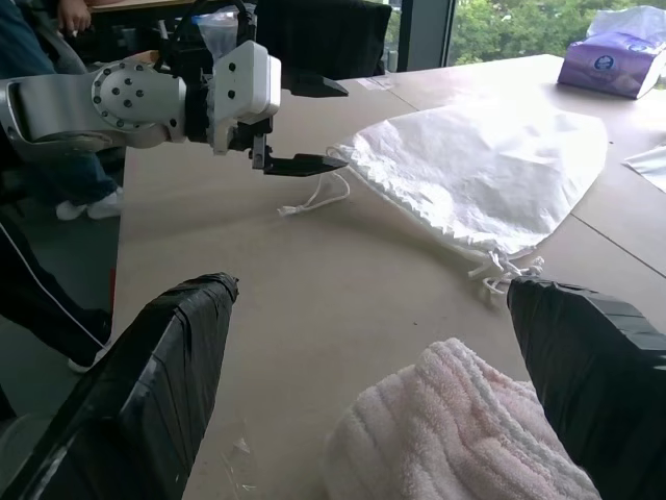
Find the distance between the towel @ [459, 438] and the camera.
A) 18.0 cm B) 33.2 cm C) 61.3 cm D) 113.3 cm

A

From the camera's point of view, how much farther is the point at [530, 84] than the point at [496, 403]?
A) 45.3 cm B) 66.8 cm

A

How far does the point at [637, 252] lie from the point of view of this shot?
A) 50.7 cm B) 19.7 cm C) 31.6 cm D) 81.3 cm

C

distance from camera to the point at [408, 205]?
A) 59.8 cm B) 34.7 cm

B

Nearer to camera: the point at [552, 449], or the point at [322, 380]?
A) the point at [552, 449] B) the point at [322, 380]

A

Is the separation between the point at [329, 292] and the camera under 50 cm?
A) Yes B) No

A

Between the point at [329, 292] and the towel @ [459, 438], how far is it?
A) 8.2 cm B) 4.7 cm C) 14.1 cm

C

